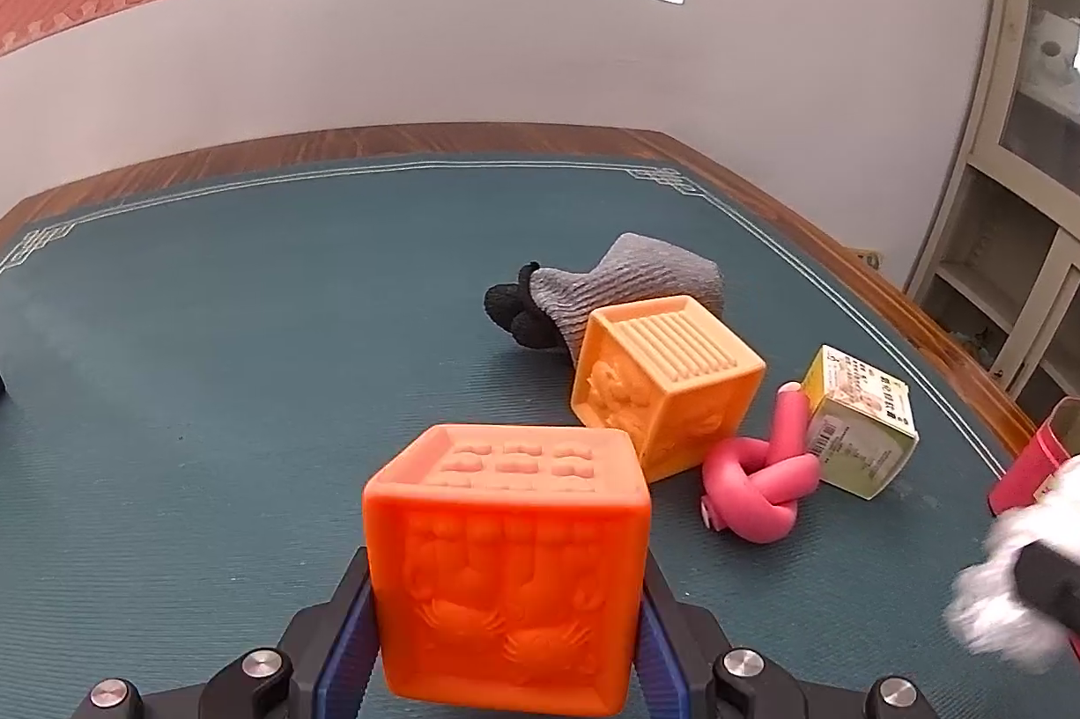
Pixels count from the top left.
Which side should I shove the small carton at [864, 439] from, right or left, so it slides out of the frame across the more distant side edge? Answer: Right
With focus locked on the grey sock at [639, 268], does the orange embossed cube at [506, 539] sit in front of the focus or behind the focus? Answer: In front of the focus
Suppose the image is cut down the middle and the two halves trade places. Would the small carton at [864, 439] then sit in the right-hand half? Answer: No
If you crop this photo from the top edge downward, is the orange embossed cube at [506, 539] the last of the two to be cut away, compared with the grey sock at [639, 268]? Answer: Yes
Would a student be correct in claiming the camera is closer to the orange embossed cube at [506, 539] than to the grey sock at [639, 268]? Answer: Yes
